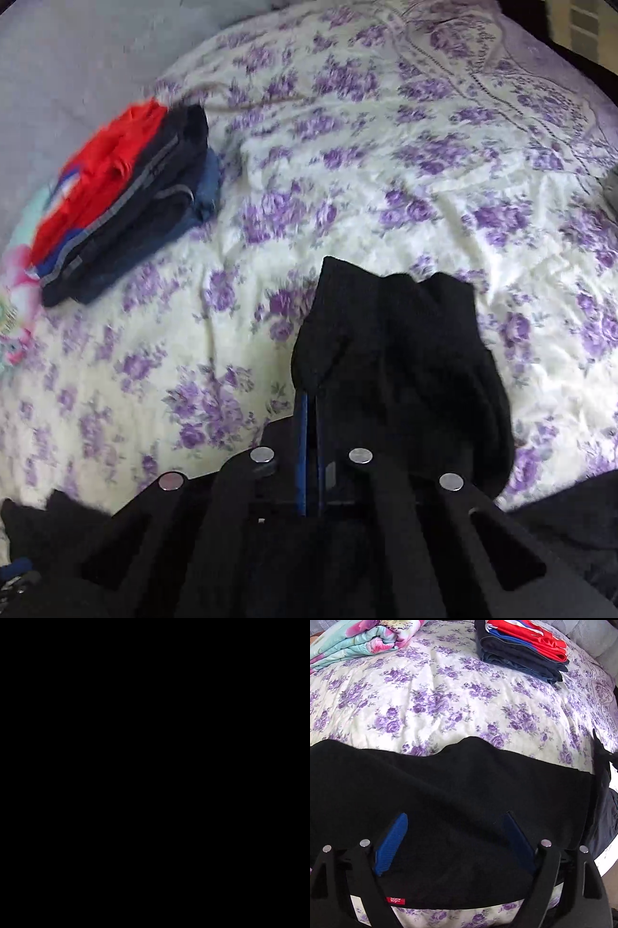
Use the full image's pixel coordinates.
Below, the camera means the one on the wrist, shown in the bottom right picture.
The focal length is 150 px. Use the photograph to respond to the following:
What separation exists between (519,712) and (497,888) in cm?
28.2

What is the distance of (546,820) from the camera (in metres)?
0.18

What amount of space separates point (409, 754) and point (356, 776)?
0.07m

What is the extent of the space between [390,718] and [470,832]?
0.18 meters

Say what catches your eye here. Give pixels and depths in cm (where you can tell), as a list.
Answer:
- bed (433, 698): 20.7 cm
- small red tag (395, 900)
- black pants (433, 800): 15.1 cm
- flowery blanket (357, 641)

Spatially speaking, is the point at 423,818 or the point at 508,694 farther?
the point at 508,694

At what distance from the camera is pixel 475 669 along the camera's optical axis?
256 mm

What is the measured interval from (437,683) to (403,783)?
18.5 centimetres

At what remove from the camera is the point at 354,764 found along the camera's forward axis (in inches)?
4.96

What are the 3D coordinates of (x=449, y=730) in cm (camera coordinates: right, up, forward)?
(-2.0, 6.1, 19.9)

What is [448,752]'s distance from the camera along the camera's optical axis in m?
0.17

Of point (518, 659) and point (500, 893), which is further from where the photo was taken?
point (518, 659)

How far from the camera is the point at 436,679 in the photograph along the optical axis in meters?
0.22

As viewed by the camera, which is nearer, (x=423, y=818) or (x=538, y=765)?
(x=423, y=818)

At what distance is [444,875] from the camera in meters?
0.13

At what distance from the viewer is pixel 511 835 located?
3.61 inches

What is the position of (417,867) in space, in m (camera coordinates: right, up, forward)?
(-0.049, -0.102, 0.128)

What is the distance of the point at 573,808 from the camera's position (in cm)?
19.6
